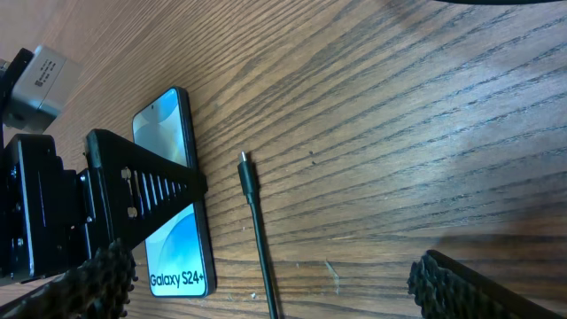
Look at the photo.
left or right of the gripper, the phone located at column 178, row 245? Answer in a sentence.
From the hand's current position, the phone located at column 178, row 245 is to the left.
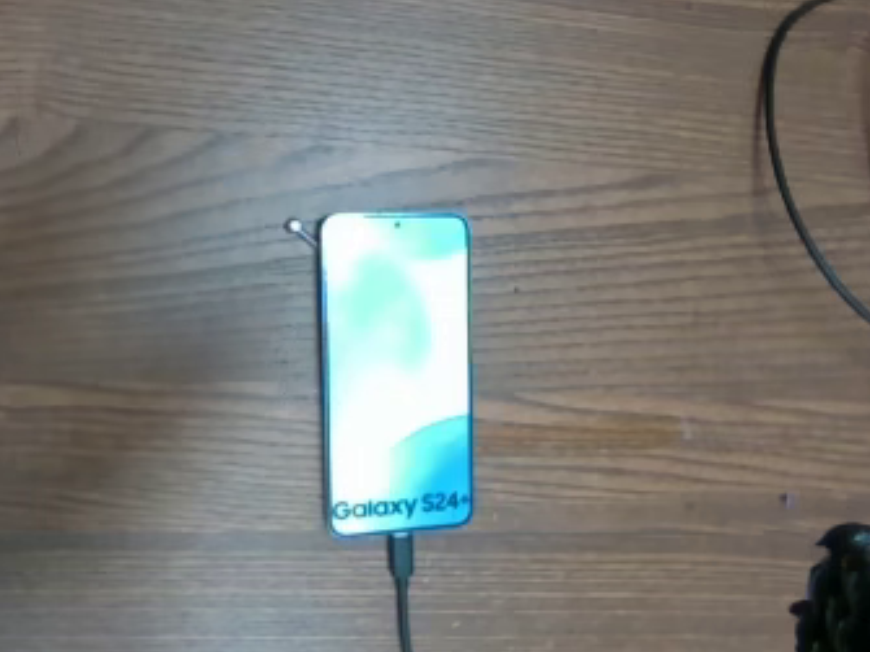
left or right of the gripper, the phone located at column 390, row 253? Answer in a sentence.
From the hand's current position, the phone located at column 390, row 253 is to the right.
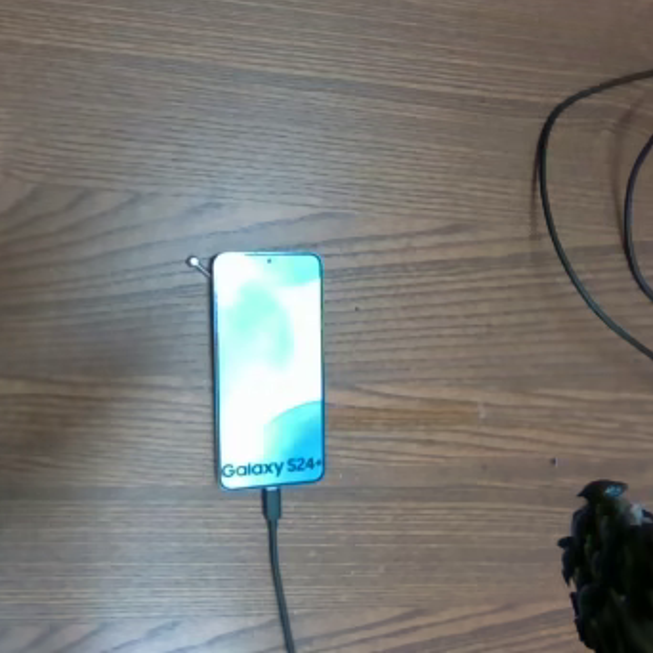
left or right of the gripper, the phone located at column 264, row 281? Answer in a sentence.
From the hand's current position, the phone located at column 264, row 281 is to the right.
